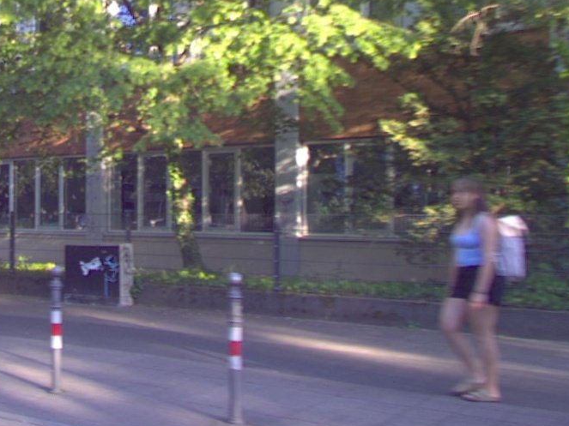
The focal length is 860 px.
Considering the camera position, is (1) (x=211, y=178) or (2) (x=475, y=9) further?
(1) (x=211, y=178)

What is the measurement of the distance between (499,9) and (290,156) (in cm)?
480

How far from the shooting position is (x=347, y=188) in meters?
16.2

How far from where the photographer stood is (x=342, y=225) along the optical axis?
521 inches

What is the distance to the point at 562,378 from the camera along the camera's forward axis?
9.45 meters

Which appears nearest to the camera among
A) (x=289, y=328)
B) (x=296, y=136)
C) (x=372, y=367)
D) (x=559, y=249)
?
(x=372, y=367)

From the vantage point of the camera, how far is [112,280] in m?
12.7

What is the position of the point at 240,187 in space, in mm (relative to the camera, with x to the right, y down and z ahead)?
(-879, -489, 17133)

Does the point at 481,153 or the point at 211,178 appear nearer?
the point at 481,153

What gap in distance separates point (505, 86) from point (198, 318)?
4993 mm

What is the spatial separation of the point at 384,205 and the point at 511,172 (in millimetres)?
2603

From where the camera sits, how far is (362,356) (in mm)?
10420

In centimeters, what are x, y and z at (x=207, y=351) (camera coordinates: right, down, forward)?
(-94, 164, 1049)

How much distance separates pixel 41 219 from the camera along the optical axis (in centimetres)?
2385

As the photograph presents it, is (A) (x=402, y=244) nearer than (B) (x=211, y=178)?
Yes

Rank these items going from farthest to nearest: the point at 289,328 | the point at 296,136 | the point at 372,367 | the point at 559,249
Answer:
the point at 296,136 → the point at 559,249 → the point at 289,328 → the point at 372,367

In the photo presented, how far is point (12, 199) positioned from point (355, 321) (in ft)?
51.9

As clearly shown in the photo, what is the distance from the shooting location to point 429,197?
1153 cm

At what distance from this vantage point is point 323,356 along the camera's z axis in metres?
10.6

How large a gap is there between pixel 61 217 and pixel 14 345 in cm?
1338

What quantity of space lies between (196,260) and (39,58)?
4.28 metres

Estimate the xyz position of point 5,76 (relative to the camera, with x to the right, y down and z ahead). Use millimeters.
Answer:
(-4049, -1966, 12117)

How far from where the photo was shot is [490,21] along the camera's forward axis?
12.4 meters
